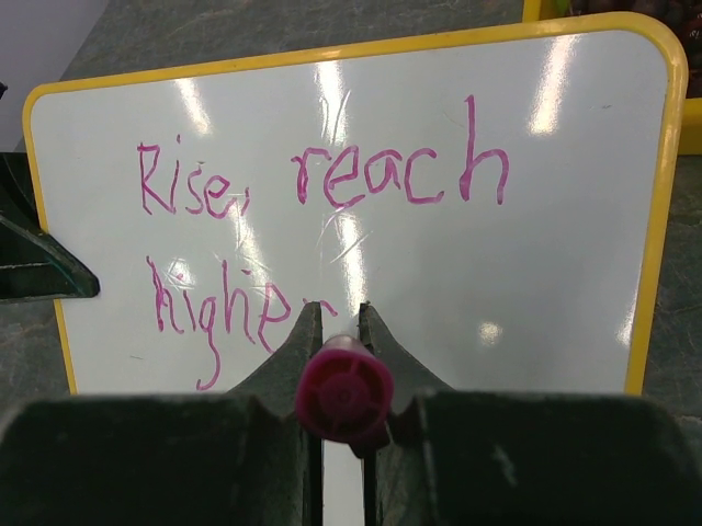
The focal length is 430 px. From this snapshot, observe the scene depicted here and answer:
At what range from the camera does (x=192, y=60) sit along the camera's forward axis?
55.0 cm

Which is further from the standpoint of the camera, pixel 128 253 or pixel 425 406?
pixel 128 253

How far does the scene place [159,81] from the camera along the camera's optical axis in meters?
0.230

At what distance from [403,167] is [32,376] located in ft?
1.479

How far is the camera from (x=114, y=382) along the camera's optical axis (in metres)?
0.300

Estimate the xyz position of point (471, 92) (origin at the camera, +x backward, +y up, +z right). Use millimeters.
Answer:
(-173, 69, 49)

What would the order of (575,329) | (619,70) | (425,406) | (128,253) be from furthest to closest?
(128,253)
(575,329)
(619,70)
(425,406)

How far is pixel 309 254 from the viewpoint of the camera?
21.7 centimetres

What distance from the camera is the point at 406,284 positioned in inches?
7.84

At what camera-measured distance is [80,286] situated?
27.9 centimetres

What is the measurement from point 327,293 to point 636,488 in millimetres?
184

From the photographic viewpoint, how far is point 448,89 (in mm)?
176

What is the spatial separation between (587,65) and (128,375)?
31.4 centimetres

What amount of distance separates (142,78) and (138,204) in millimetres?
71

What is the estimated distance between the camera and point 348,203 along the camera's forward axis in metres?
0.204

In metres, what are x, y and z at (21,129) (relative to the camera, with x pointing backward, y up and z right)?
(-0.638, 0.202, -0.493)

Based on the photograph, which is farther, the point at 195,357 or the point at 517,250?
the point at 195,357
